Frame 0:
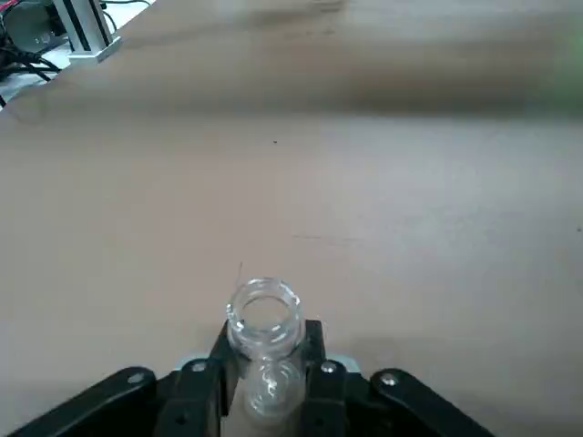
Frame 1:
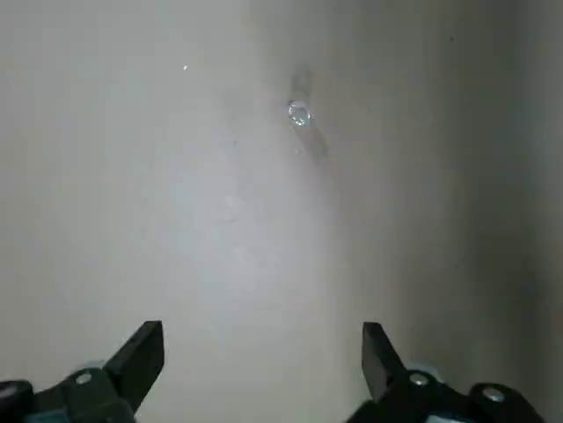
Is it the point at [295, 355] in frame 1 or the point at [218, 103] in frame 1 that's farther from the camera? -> The point at [295, 355] in frame 1
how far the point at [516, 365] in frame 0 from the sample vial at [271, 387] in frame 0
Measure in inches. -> 4.6 inches
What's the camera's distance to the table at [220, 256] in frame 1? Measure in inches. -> 19.9 inches
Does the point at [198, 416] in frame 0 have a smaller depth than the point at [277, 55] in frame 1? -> Yes
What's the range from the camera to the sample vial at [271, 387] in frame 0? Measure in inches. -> 5.9 inches
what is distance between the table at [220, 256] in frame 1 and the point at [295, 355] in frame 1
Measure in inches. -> 8.3 inches
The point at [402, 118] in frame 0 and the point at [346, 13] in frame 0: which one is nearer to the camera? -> The point at [402, 118] in frame 0
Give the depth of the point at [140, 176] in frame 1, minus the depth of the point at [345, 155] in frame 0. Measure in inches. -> 6.8 inches
